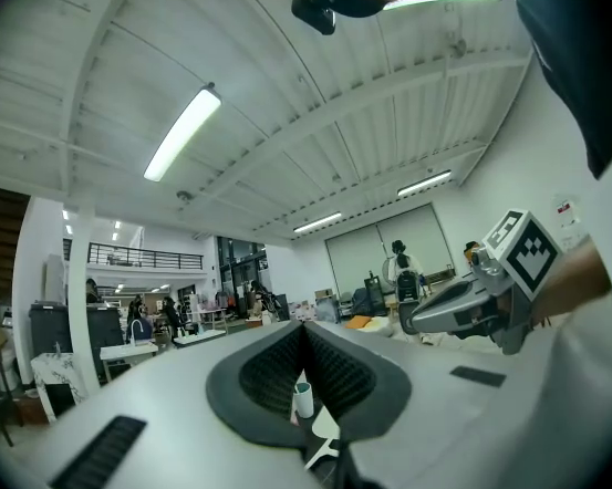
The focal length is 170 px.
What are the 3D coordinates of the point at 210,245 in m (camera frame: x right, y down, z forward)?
(-3.562, 0.034, 5.772)

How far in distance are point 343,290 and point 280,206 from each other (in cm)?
311.4

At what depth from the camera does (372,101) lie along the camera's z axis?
126.6cm

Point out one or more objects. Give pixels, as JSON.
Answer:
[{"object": "squeegee", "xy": [321, 433]}]

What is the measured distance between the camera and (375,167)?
2.73 m

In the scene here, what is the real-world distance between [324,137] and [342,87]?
0.66 metres

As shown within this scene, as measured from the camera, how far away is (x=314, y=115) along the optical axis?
1462 mm

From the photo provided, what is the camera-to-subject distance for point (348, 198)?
332.0cm

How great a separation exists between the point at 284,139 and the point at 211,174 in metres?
1.16

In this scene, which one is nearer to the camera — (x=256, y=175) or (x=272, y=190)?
(x=256, y=175)

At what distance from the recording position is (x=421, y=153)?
2486 millimetres

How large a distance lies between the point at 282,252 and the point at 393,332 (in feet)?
12.86

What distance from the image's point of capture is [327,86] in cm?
123.2

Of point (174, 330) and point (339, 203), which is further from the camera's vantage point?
point (339, 203)

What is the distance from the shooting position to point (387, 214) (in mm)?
4562

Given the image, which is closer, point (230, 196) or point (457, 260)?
point (230, 196)

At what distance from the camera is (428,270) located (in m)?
4.07

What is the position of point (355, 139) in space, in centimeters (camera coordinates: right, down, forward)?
(68.6, -142.8, 201.7)
